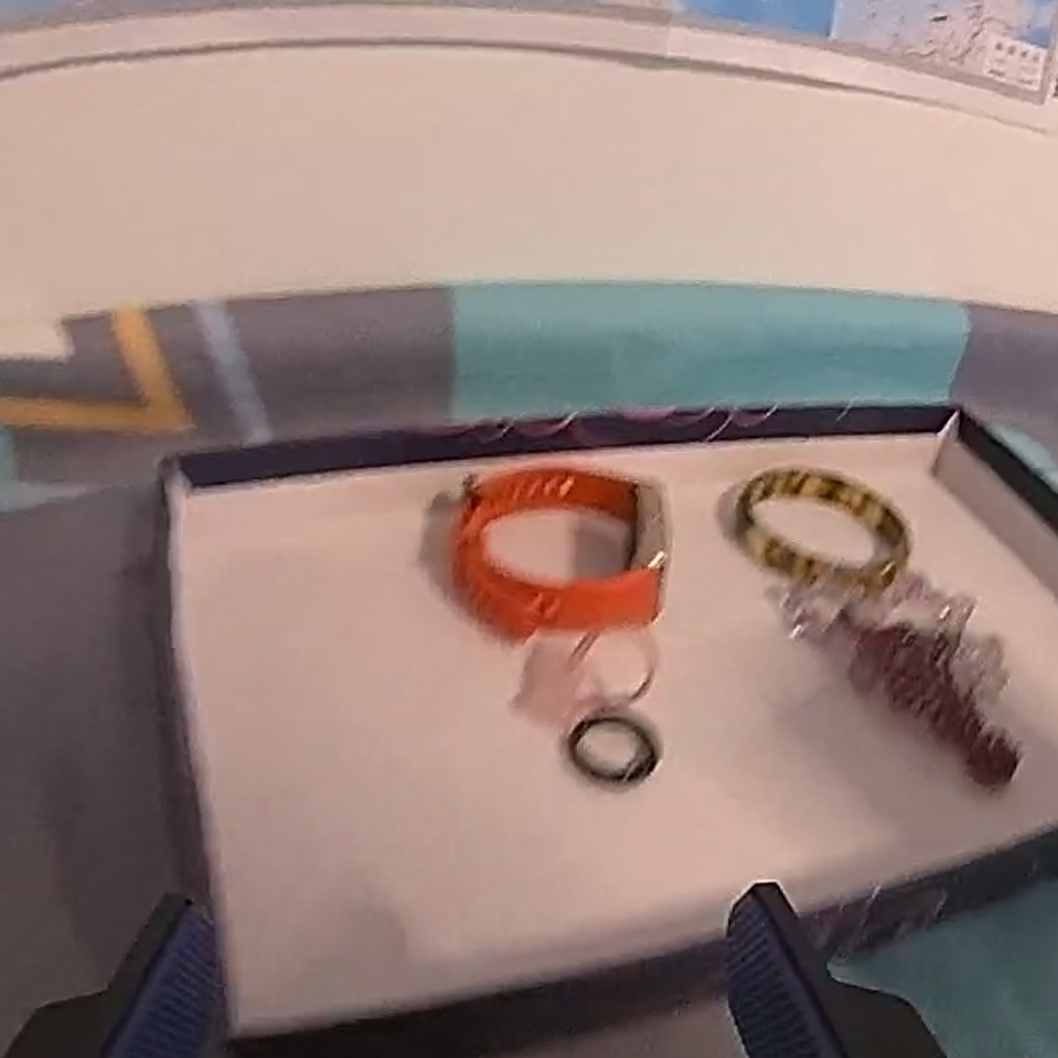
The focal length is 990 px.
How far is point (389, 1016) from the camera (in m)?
0.154
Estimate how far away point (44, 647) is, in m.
0.254
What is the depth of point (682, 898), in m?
0.209
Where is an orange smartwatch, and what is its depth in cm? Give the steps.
Position in the image: (516, 602)
Edge pixels: (450, 563), (668, 536)
Apparent span = √((668 − 450)² + (563 − 536)²) = 220 px
Actual span ≈ 6.1 cm
Distance from the camera = focal length × actual span / apparent span = 990 × 6.1 / 220 = 27.4 cm
